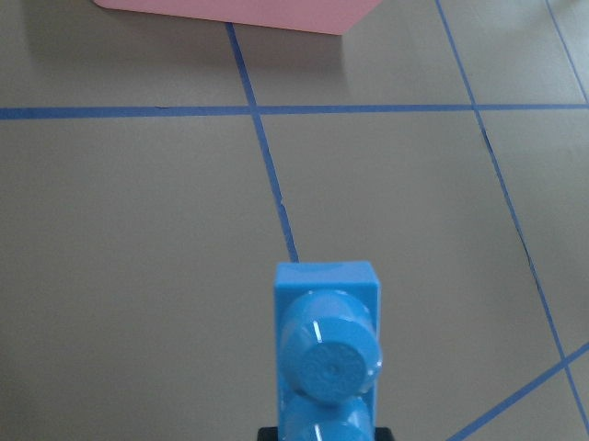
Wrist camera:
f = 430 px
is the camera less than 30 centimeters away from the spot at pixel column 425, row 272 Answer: no
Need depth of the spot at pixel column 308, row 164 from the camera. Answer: ~47.1 centimeters
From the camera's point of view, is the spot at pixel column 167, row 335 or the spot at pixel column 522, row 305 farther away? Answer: the spot at pixel column 522, row 305
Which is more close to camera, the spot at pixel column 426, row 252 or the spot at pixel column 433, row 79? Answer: the spot at pixel column 426, row 252
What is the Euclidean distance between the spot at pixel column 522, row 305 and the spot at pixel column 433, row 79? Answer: ~34.8 centimeters
